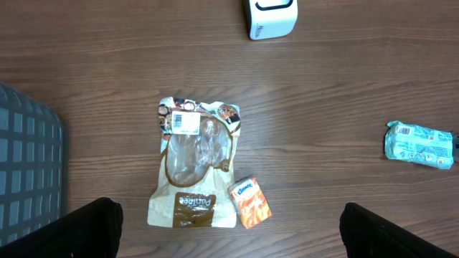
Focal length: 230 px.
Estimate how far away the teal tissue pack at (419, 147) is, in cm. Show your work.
Actual size ≈ 7.2 cm
Edge pixels: (416, 163), (423, 127)
Size in the image = sqrt((423 - 416)^2 + (163 - 127)^2) = 37 px
Distance = focal length * actual size / size in the image = 230 * 7.2 / 37 = 44.8 cm
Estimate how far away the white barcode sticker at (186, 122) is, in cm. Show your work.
Actual size ≈ 4.9 cm
Edge pixels: (171, 122), (199, 123)
Size in the image = sqrt((199 - 171)^2 + (123 - 122)^2) = 28 px
Distance = focal length * actual size / size in the image = 230 * 4.9 / 28 = 40.2 cm
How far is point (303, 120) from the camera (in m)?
0.461
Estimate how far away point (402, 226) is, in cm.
44.7
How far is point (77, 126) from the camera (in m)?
0.427
